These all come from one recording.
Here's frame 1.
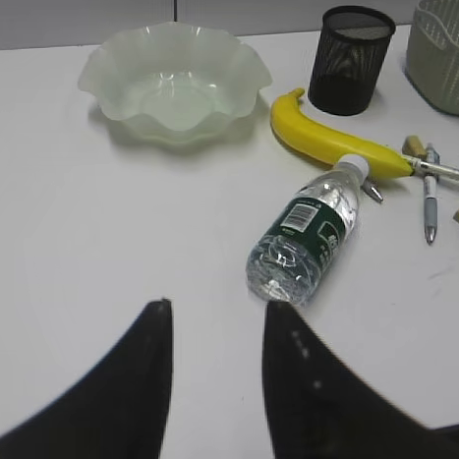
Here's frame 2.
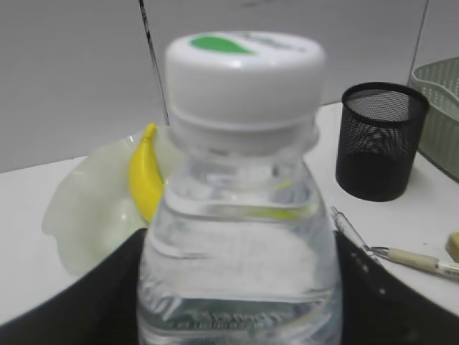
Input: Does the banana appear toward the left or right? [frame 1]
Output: Right.
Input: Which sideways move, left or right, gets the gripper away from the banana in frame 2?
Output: Right.
